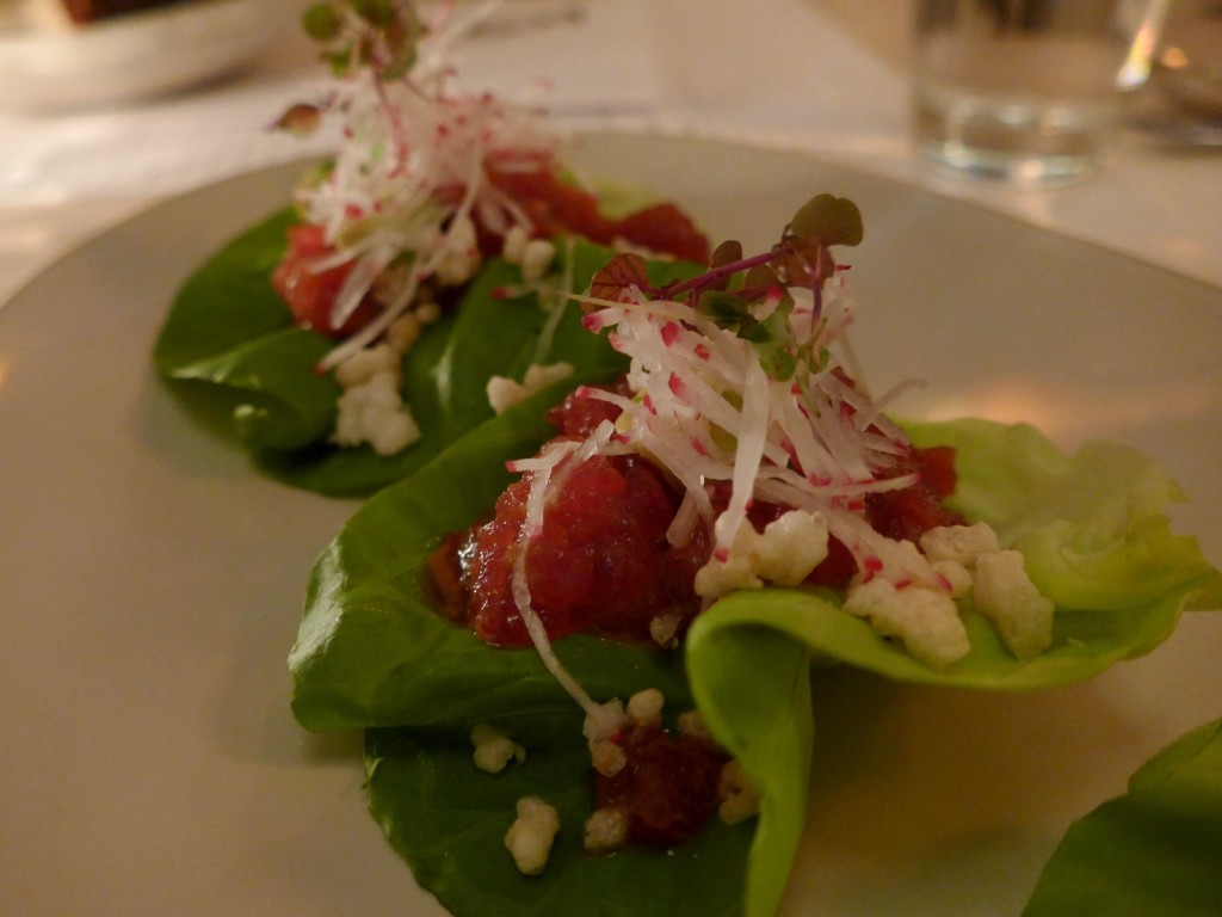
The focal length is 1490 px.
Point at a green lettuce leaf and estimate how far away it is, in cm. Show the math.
Location: (297, 404)
Opposite edges: (158, 370), (690, 271)
Span in pixels = sqrt((690 - 158)**2 + (370 - 271)**2) = 541 px
Real span ~ 8.5 cm
Depth = focal length * real span / span in pixels = 1490 * 8.5 / 541 = 23.4 cm
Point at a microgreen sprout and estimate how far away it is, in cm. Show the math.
Location: (757, 283)
Opposite edges: (596, 300), (859, 241)
Span in pixels = sqrt((859 - 596)**2 + (300 - 241)**2) = 270 px
Real span ~ 3.0 cm
Depth = focal length * real span / span in pixels = 1490 * 3.0 / 270 = 16.6 cm
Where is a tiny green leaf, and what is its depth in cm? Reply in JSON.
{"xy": [828, 221], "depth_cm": 16.4}
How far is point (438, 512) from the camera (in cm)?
19.5
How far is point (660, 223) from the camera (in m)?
0.25
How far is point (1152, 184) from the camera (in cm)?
30.6
